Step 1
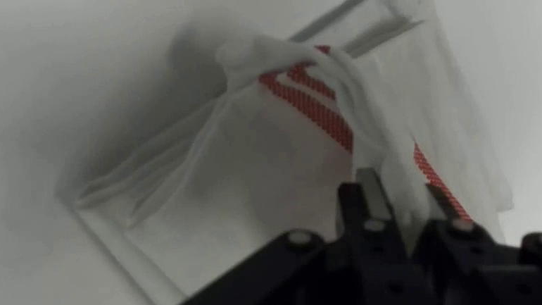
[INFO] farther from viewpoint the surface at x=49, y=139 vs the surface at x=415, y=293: the surface at x=49, y=139
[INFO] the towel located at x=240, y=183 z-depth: 21 cm
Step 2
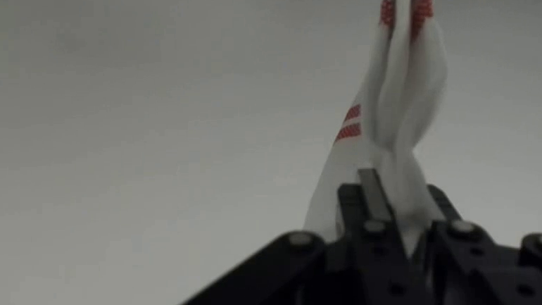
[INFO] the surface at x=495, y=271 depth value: 10 cm
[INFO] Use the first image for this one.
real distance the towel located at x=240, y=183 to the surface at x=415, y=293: 12 cm
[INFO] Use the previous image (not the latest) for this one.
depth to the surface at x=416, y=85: 23 cm
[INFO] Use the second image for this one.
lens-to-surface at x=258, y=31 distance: 98 cm
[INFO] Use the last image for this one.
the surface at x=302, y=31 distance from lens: 99 cm
